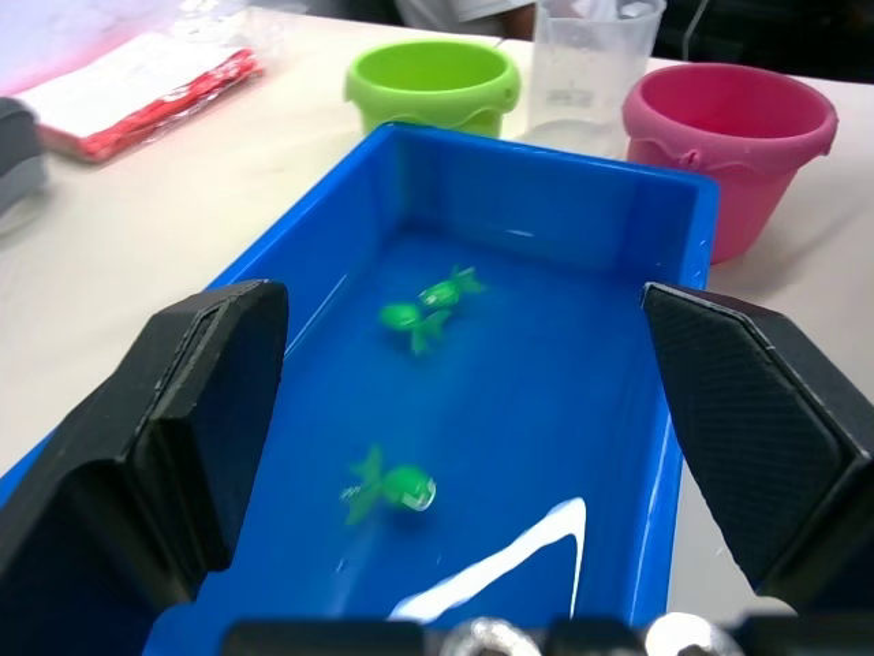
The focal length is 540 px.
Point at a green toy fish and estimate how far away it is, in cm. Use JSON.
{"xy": [407, 488], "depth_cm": 22.0}
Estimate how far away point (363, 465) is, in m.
0.23
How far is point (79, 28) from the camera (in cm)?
58.8
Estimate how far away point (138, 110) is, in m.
0.49
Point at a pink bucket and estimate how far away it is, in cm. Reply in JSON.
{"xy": [742, 126], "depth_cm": 36.1}
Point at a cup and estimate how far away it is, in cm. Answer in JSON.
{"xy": [593, 44], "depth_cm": 37.4}
